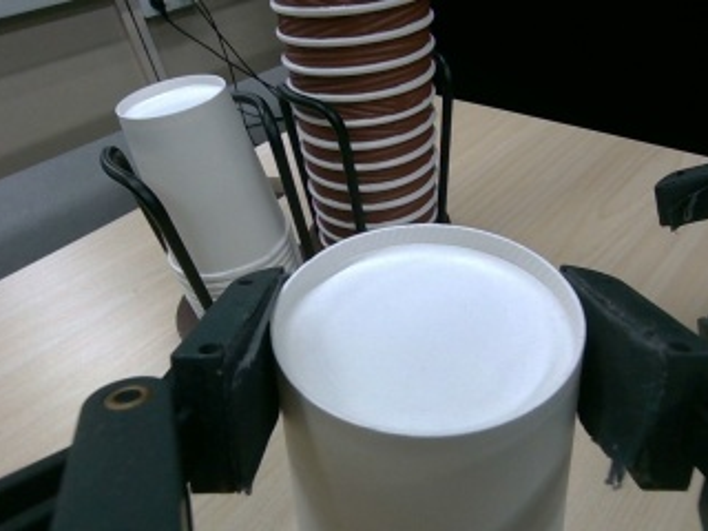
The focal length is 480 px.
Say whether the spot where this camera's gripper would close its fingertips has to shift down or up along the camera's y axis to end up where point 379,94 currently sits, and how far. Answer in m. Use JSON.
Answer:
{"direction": "up", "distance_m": 0.097}

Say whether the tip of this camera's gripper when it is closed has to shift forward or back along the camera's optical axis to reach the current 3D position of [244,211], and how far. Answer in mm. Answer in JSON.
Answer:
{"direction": "forward", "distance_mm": 146}

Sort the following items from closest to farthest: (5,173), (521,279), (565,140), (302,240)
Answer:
(521,279) < (302,240) < (565,140) < (5,173)

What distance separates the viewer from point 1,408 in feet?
0.98

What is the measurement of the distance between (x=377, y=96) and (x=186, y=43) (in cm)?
145.7

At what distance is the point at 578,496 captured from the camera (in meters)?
0.20

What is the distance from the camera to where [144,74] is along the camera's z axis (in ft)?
4.72

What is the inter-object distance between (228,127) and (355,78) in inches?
2.72

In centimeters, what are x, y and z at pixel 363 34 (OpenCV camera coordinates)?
(0.5, -11.4, 23.5)

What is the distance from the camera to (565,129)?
45.3cm

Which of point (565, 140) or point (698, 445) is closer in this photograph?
point (698, 445)

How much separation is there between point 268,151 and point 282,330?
45.6 cm

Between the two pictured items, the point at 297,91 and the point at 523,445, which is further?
the point at 297,91

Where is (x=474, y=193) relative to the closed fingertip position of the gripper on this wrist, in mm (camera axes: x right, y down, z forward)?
(84, -67, 284)

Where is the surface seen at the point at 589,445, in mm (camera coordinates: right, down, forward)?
(113, 86, 221)

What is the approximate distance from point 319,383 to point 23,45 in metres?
1.53

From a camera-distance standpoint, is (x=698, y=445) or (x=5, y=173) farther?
(x=5, y=173)

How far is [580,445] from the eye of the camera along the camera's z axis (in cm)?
22.2

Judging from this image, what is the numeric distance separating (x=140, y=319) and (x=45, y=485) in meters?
0.29

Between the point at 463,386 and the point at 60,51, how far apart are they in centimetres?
156.2

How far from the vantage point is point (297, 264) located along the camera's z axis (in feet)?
0.99

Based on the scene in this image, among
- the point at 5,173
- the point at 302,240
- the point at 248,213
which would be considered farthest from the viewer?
the point at 5,173

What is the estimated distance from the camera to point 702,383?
2.59 inches

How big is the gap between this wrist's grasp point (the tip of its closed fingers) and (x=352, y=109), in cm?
17.4

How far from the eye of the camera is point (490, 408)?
0.07 m

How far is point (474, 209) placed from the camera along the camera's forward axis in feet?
1.24

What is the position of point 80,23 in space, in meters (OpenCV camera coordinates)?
(-0.718, -0.639, 1.296)
